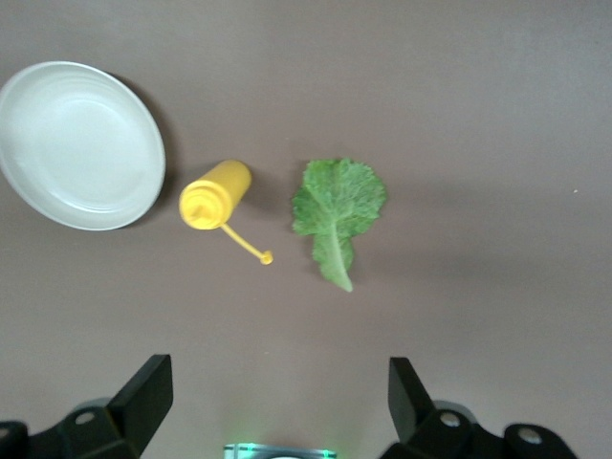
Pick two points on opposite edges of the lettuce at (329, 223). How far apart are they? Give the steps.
Actual span ≈ 13.8 cm
Edges: (316, 261), (353, 161)
Span in pixels = √((353 − 316)² + (261 − 161)²) = 107 px
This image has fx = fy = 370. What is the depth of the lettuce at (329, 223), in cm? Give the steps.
Depth = focal length × actual span / span in pixels = 370 × 13.8 / 107 = 47.7 cm
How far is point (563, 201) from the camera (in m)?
0.49
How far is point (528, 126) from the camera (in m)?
0.45
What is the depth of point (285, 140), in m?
0.46
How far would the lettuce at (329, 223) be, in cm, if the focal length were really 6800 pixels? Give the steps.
Depth = focal length × actual span / span in pixels = 6800 × 13.8 / 107 = 877.0 cm
